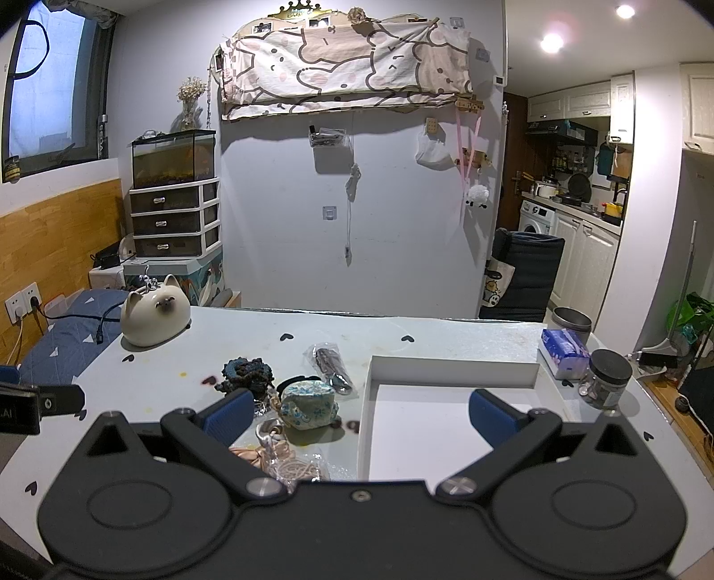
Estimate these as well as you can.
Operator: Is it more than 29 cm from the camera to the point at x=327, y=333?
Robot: yes
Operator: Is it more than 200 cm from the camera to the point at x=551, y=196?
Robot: yes
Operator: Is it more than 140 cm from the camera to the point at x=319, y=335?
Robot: no
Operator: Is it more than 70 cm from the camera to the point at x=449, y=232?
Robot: yes
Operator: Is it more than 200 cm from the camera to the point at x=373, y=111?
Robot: no
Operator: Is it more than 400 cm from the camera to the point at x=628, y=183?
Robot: no
